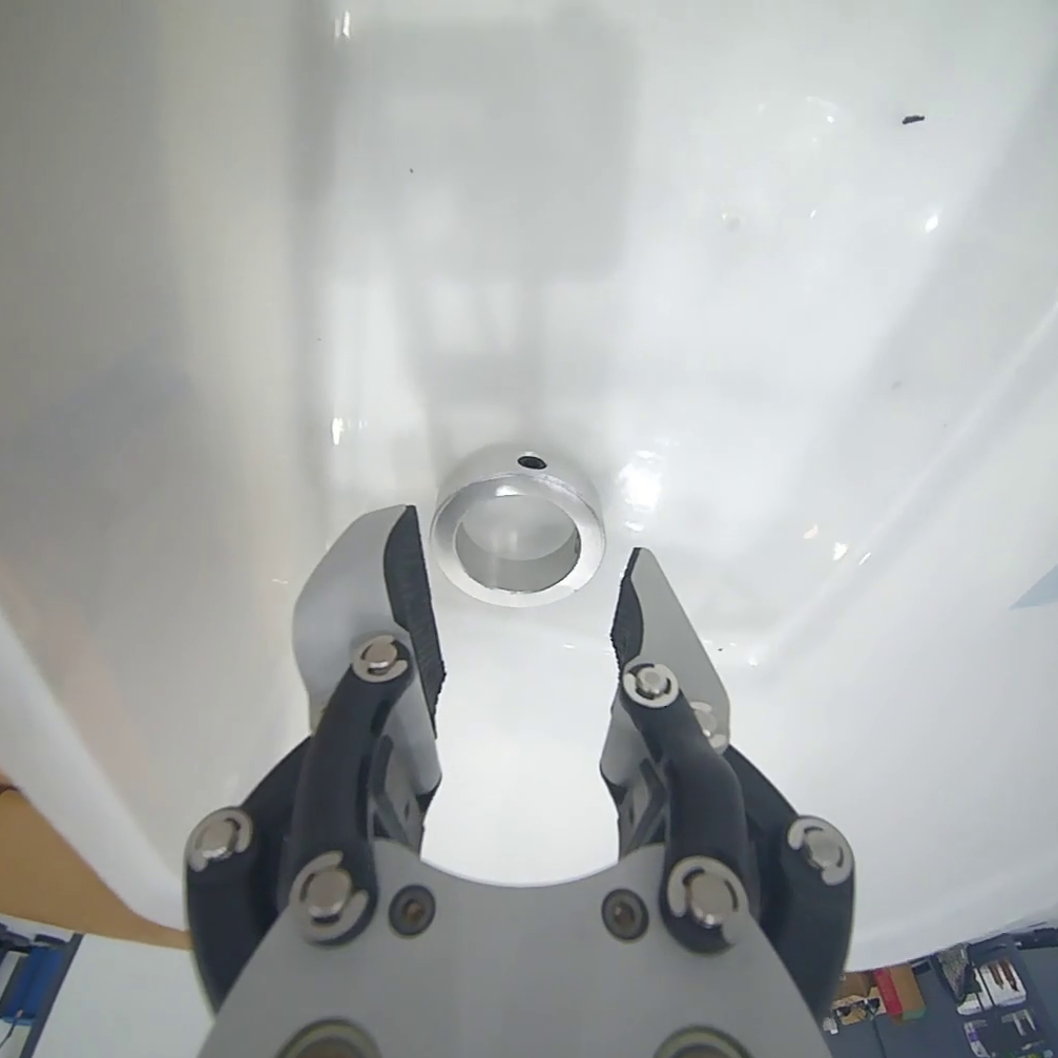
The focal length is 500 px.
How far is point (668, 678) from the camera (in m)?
0.092
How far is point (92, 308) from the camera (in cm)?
9.1
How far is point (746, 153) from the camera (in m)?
0.096
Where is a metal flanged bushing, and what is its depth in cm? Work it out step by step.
Pixel: (518, 530)
Endpoints: (432, 526), (603, 526)
Apparent span = 603 - 432 = 171 px
True span ≈ 5.0 cm
Depth = focal length · true span / apparent span = 500 · 5.0 / 171 = 14.6 cm
